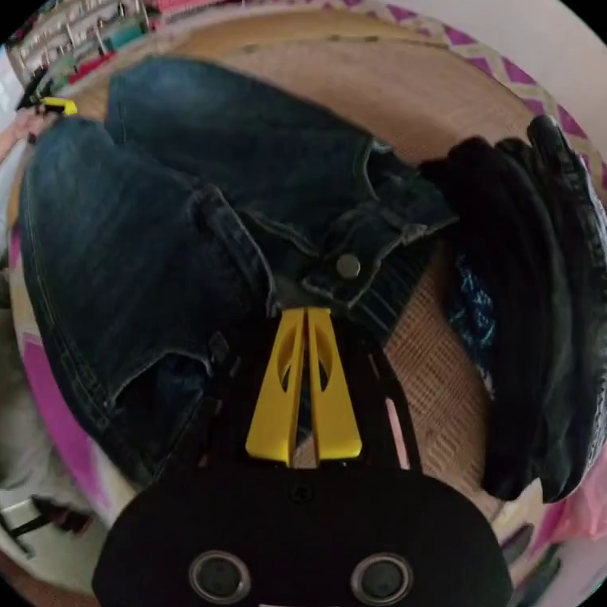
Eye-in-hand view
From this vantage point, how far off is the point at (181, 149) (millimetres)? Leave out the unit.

351

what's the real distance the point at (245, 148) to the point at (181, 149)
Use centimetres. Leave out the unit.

13.3

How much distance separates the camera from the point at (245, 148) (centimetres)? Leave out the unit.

35.7

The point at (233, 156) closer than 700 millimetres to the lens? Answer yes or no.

Yes

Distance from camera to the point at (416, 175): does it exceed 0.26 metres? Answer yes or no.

Yes

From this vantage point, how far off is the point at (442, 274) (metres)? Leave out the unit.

0.364

